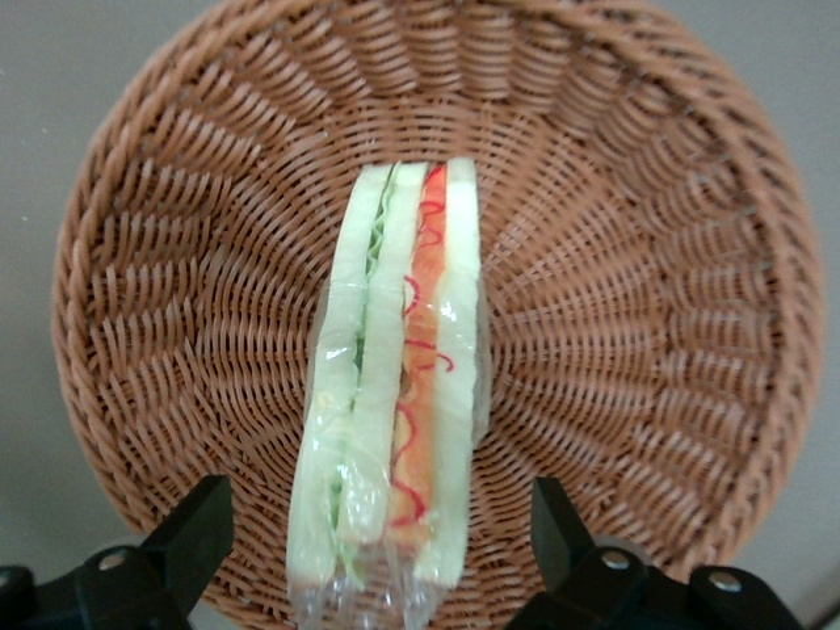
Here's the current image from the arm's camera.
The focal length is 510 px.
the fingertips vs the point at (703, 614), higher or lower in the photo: higher
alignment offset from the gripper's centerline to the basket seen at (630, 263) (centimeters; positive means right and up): [10.3, 6.7]
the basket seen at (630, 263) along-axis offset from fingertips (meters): 0.071
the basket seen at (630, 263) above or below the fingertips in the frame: above
